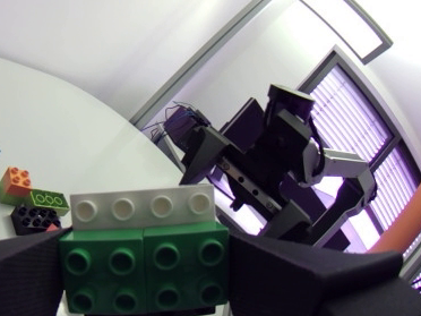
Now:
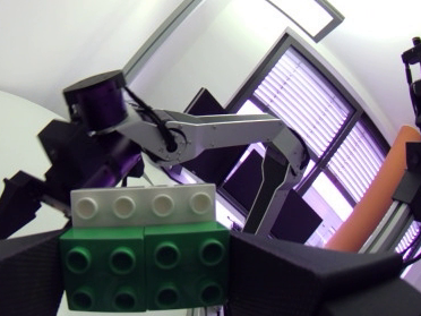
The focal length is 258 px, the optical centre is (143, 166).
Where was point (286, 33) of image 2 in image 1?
[334, 51]
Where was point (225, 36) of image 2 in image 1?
[275, 48]
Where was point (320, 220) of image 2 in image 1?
[348, 243]
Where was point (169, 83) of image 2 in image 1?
[217, 88]
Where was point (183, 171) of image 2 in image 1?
[223, 178]
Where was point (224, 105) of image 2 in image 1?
hidden
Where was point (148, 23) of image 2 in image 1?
[205, 27]
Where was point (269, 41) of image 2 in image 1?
[317, 57]
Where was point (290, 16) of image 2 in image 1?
[340, 35]
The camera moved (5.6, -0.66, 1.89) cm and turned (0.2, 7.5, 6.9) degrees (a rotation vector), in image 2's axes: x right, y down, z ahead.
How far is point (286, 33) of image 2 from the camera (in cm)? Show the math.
Match in image 1: (334, 51)
Lens distortion: too large to triangulate
Estimated depth ~ 205.4 cm
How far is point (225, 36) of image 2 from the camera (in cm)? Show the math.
Match in image 1: (275, 48)
Lens distortion: too large to triangulate
Estimated depth ~ 213.0 cm
